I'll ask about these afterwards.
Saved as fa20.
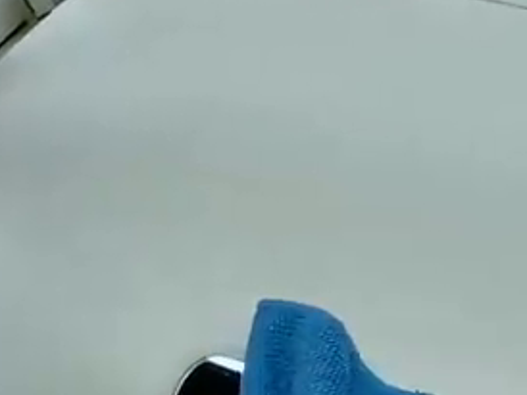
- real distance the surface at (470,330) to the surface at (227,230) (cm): 12
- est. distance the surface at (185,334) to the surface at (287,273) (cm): 5
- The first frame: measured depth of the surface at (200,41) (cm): 33
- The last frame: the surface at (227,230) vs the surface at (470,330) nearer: surface at (470,330)
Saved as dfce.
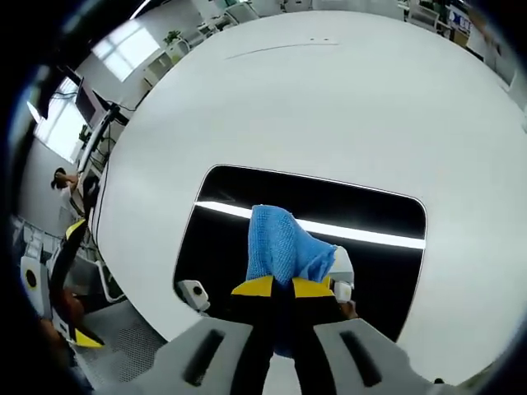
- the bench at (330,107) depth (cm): 18
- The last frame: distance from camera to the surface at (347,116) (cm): 17
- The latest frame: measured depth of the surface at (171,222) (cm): 19
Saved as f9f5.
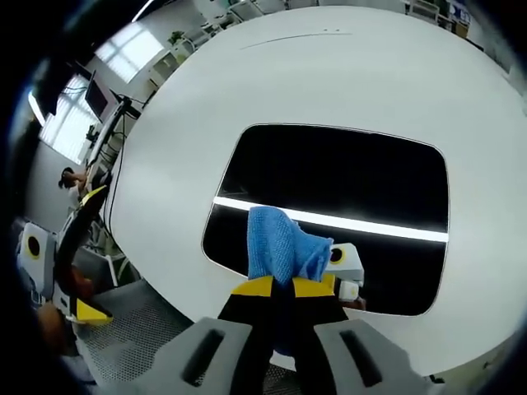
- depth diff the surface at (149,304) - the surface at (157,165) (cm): -9
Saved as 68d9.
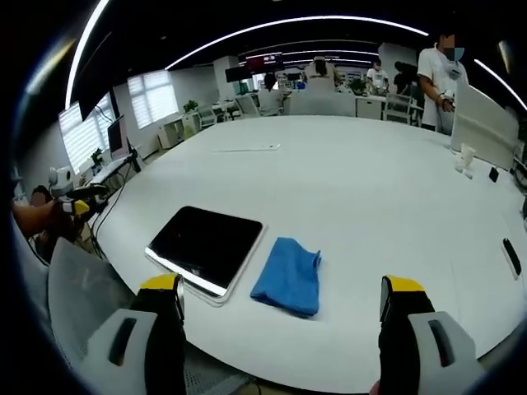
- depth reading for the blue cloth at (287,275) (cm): 21
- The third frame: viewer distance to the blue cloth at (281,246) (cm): 11
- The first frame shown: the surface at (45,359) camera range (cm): 18
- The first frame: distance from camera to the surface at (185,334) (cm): 17
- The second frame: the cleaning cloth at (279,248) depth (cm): 11
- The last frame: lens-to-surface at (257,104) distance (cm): 236
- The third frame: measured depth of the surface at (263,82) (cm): 24
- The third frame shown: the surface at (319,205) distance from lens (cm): 14
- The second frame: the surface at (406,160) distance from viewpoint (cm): 13
